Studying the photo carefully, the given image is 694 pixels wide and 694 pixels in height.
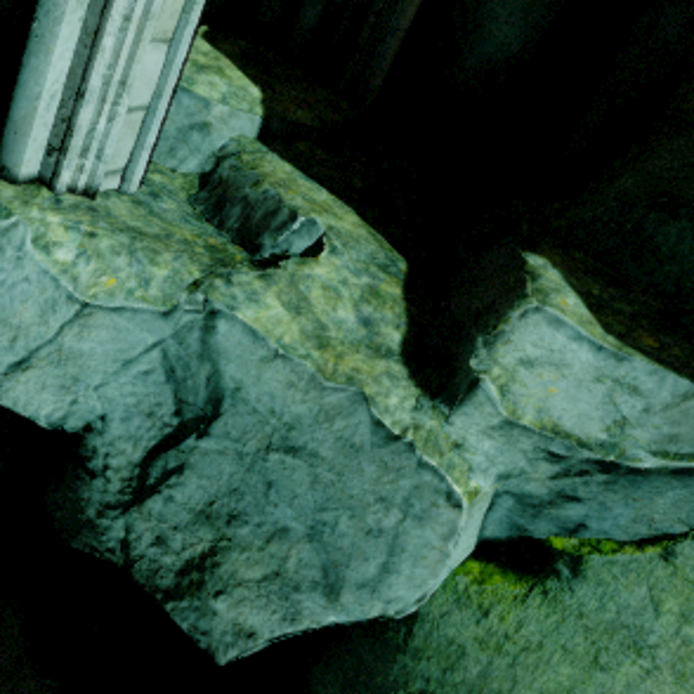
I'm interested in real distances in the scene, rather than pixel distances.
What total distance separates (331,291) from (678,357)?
68.0 inches

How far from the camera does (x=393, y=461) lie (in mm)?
3631

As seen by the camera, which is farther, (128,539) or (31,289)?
(128,539)

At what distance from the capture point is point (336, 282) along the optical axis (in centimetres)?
410

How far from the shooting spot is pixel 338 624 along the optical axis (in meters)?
4.05

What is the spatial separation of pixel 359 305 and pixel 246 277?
2.09 ft

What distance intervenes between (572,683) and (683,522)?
2.79 feet

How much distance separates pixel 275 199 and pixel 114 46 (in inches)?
55.1

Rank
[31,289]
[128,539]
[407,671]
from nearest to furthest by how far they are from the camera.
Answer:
1. [31,289]
2. [407,671]
3. [128,539]

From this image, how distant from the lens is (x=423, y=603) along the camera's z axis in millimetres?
3899

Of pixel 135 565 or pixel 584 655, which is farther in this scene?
pixel 135 565

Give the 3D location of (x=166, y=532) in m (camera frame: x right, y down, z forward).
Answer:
(-0.99, 0.97, 4.21)

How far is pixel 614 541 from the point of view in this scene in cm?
372

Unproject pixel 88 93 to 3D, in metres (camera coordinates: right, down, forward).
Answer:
(-1.26, -1.23, 3.46)

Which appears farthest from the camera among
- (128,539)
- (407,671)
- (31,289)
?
(128,539)

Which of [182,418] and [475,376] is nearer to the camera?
[475,376]

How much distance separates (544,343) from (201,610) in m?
2.31

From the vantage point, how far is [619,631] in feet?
11.7

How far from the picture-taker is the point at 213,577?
4176 mm

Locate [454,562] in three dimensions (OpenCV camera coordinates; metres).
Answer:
(0.50, 1.01, 3.86)

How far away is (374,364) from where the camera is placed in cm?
384

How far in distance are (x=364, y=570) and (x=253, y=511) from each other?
0.62 meters

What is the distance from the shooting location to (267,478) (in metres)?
3.87
